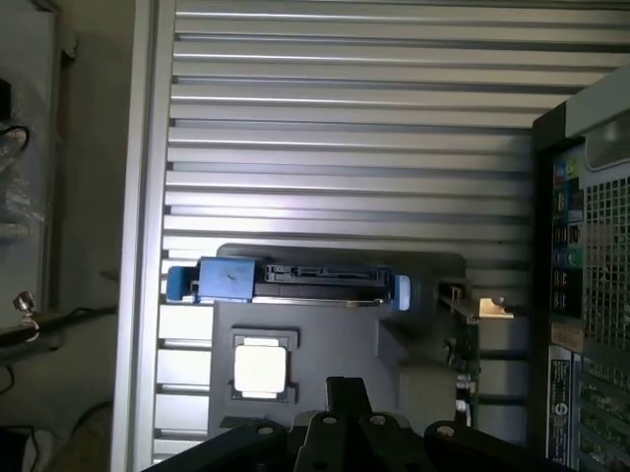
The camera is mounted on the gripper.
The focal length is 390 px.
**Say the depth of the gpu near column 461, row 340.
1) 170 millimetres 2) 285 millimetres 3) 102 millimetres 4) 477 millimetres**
2

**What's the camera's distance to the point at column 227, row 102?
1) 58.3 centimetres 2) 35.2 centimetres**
2

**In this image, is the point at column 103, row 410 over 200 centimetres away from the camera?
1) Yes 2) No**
2

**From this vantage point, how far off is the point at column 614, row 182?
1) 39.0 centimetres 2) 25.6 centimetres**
2

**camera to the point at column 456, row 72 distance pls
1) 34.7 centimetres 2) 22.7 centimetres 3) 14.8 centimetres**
1

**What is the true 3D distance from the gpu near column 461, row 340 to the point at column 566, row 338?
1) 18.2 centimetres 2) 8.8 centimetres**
2

